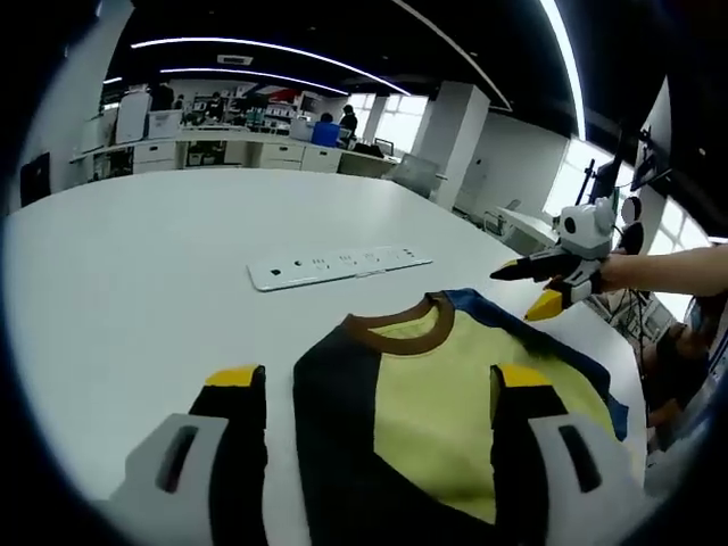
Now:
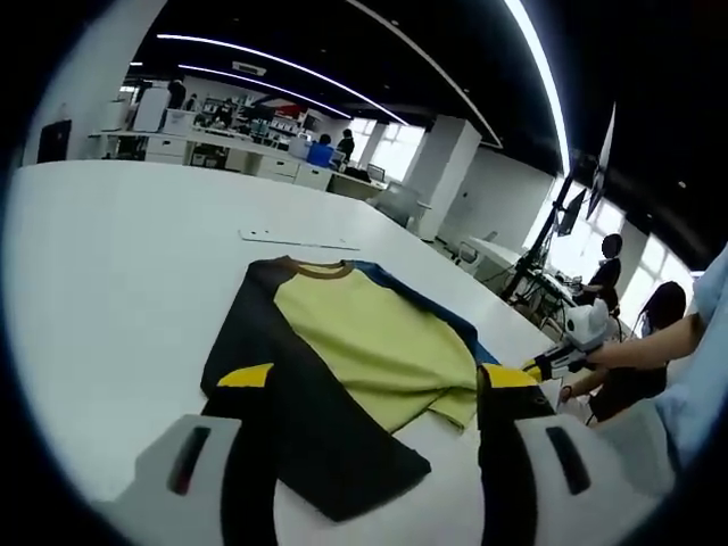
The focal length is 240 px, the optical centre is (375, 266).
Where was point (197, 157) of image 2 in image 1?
[193, 157]
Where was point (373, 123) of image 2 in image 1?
[372, 97]
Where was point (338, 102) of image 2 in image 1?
[334, 80]
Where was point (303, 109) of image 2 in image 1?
[297, 93]
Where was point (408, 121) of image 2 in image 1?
[411, 91]
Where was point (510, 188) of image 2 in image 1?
[524, 152]
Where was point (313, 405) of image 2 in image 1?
out of view
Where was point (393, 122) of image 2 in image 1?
[393, 93]
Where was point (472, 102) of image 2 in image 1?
[479, 66]
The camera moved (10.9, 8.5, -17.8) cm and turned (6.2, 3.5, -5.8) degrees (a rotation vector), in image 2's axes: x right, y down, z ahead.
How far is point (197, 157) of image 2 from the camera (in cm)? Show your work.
Match in image 1: (193, 157)
Lens distortion: too large to triangulate
Depth ≈ 316.3 cm
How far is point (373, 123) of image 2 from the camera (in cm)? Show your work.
Match in image 1: (372, 97)
Lens distortion: too large to triangulate
Depth ≈ 573.6 cm
